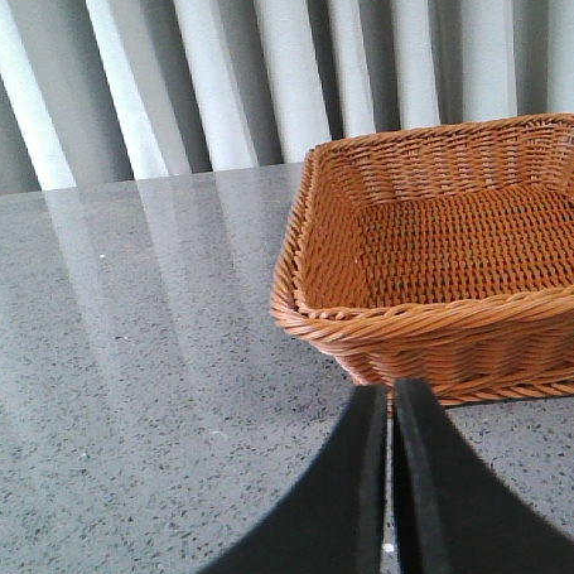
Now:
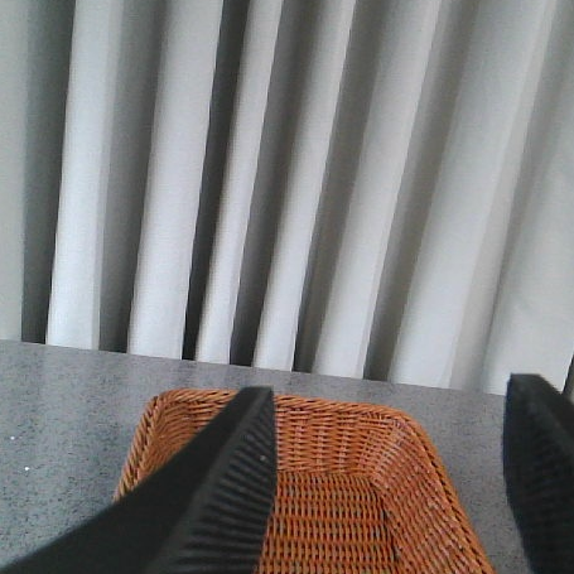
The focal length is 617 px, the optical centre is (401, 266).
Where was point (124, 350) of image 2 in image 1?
[282, 161]
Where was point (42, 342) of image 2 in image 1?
[210, 171]
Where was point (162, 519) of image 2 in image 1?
on the gripper
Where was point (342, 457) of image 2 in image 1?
[512, 172]
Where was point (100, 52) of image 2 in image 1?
out of view
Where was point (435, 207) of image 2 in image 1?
out of view
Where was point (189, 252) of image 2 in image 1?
[310, 43]
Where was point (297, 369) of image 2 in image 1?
hidden
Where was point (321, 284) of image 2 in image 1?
[449, 45]
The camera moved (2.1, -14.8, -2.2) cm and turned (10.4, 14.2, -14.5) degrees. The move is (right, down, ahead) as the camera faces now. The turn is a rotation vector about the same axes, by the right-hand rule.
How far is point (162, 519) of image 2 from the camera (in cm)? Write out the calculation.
Same point in image 1: it moves with the camera, so can't triangulate
Depth ≈ 7.3 cm
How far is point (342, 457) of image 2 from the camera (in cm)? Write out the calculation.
Same point in image 1: (512, 172)
Lens distortion: small
With the camera's turn undone = (512, 172) rotated by (-10.4, -14.2, 14.5) degrees = (364, 296)
Parallax in y = 296 - 457 = -161 px
Pixels from centre = 296 - 266 = 30 px
Depth = (focal length * move down - pixels from centre * move ahead) / parallax = (617 * (-14.8) - 30 * (-2.2)) / (-161) = (-9131.6 - (-66)) / (-161) = -9065.6 / (-161) = 56.3 cm
